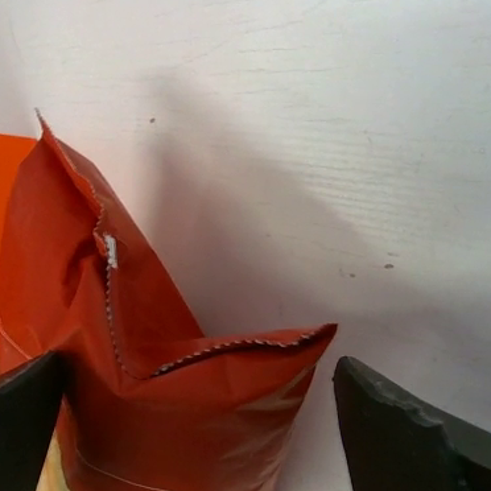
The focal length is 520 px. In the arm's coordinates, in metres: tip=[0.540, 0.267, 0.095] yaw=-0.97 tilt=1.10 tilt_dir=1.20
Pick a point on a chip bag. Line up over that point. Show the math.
Chip bag: at (169, 475)
Spot straight below the gripper: (198, 367)
Error right in the picture ≈ 0.006 m, ignoring height (the point only appears left of the landing spot because of the viewpoint)
Error up in the picture ≈ -0.026 m
Picture right, in the arm's axes = (cos(yaw), sin(yaw)) = (cos(-0.97), sin(-0.97)) = (0.565, -0.825)
Picture up, in the arm's axes = (-sin(yaw), cos(yaw)) = (0.825, 0.565)
Move = error right · picture right + error up · picture up = 0.006 · (0.565, -0.825) + (-0.026) · (0.825, 0.565) = (-0.018, -0.020) m
Target = tip + move = (0.540, 0.267) + (-0.018, -0.020) = (0.522, 0.247) m
Distance to move = √((-0.018)² + (-0.020)²) = 0.027 m
Already lined up (within 0.02 m)? 0.027 ≥ 0.02, so no
